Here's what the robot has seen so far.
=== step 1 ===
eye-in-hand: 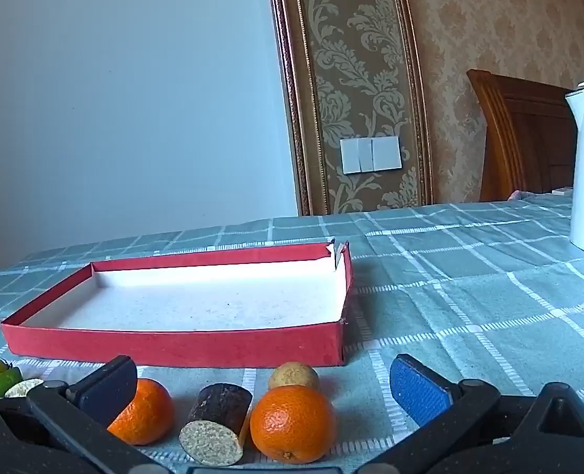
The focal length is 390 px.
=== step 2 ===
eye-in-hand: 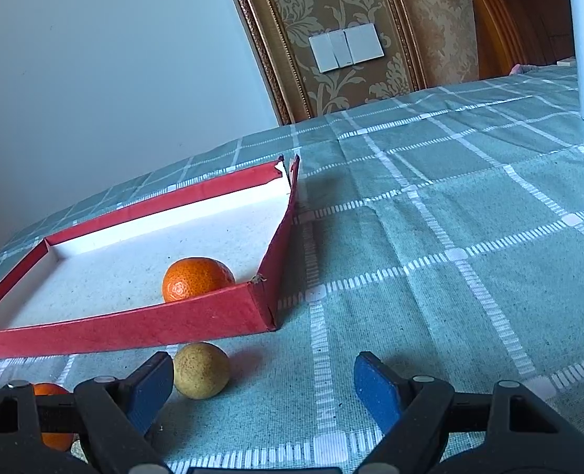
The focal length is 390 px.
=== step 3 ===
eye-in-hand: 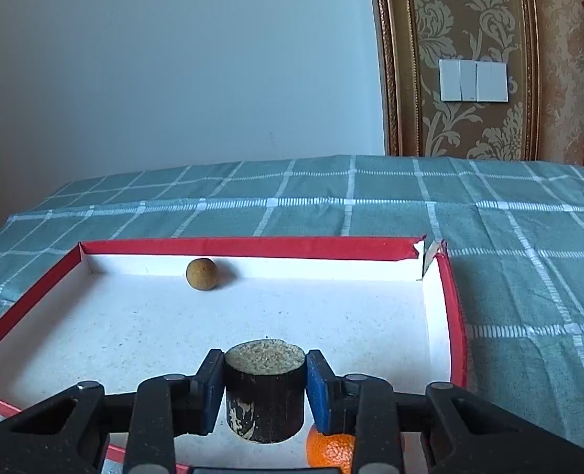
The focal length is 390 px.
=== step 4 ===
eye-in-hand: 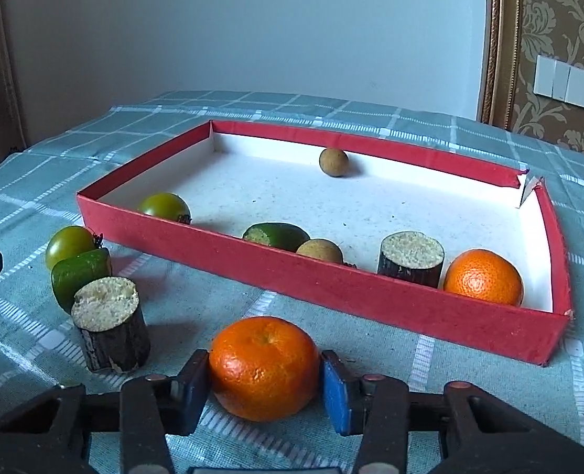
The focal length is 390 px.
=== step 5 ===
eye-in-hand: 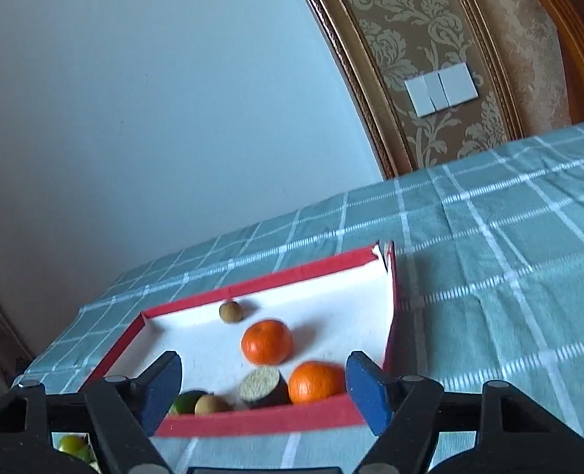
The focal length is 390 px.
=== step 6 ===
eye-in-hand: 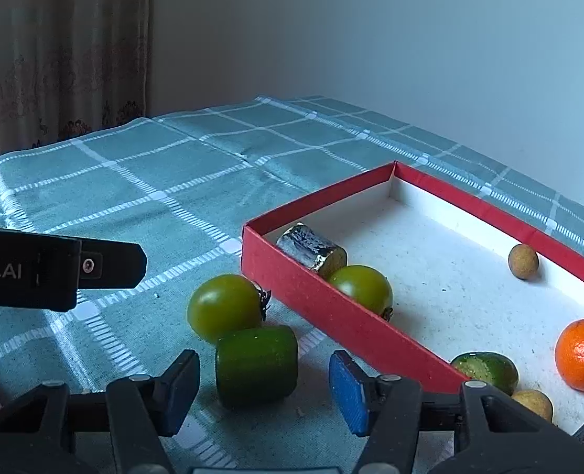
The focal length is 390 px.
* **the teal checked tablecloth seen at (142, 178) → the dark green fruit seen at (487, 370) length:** 0.30 m
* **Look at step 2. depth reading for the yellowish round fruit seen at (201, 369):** 0.17 m
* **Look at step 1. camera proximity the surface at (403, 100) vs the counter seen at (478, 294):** the counter seen at (478, 294)
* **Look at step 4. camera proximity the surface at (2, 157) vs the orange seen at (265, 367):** the orange seen at (265, 367)
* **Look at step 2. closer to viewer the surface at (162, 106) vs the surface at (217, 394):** the surface at (217, 394)
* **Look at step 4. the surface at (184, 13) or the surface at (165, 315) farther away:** the surface at (184, 13)
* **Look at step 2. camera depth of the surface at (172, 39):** 0.79 m
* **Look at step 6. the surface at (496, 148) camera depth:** 0.73 m
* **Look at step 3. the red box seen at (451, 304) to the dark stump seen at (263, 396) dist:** 0.15 m
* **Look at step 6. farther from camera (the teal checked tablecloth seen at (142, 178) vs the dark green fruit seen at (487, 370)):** the teal checked tablecloth
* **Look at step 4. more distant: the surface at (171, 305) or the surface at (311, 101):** the surface at (311, 101)
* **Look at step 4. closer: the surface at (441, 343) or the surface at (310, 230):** the surface at (441, 343)
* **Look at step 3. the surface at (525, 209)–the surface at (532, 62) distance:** 0.57 m
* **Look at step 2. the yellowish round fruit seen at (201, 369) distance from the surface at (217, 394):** 0.02 m
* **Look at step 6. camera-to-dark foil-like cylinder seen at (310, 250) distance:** 0.20 m
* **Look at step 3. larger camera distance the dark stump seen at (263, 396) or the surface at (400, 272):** the surface at (400, 272)
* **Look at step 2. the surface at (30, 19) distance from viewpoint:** 0.67 m
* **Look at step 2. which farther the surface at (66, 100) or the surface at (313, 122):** the surface at (66, 100)
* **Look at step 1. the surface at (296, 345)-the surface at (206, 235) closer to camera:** the surface at (296, 345)
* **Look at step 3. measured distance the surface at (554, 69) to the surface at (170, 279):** 1.01 m
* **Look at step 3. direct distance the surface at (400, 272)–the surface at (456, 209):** 0.16 m
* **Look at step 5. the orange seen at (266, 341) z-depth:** 0.32 m
